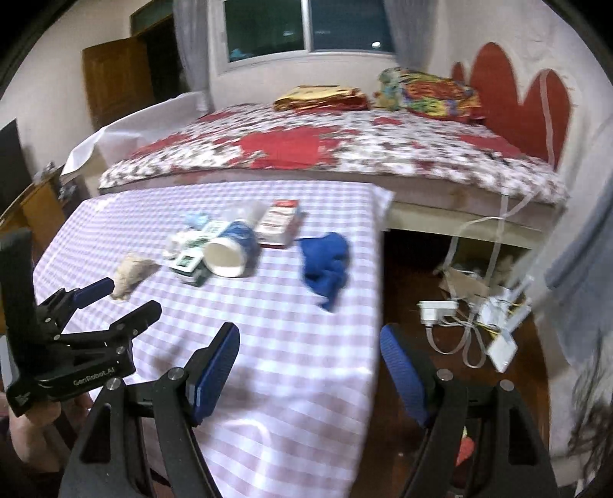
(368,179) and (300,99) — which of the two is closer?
(368,179)

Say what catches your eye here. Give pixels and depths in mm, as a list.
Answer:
- router [502, 349]: 569 mm
- folded yellow-red cloth [322, 95]: 988 mm

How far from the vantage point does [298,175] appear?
59.9cm

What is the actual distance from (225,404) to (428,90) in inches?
59.73

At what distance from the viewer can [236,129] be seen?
80.6 cm

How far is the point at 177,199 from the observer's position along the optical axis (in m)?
0.595

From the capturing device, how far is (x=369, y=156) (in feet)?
1.784

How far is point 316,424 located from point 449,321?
73.4 centimetres

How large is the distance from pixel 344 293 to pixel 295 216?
0.183 meters

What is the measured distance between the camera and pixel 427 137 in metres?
0.644

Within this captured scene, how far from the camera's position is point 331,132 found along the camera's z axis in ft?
2.068

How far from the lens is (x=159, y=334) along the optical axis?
0.288 meters

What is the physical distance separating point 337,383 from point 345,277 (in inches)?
6.16

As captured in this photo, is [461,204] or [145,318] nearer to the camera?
[145,318]

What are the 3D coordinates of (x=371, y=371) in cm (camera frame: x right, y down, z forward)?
(6.7, 11.9, 23.2)

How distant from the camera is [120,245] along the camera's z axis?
467mm

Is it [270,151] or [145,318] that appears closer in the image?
[145,318]

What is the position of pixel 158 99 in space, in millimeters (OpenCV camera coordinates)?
(-2007, -2175, 2074)
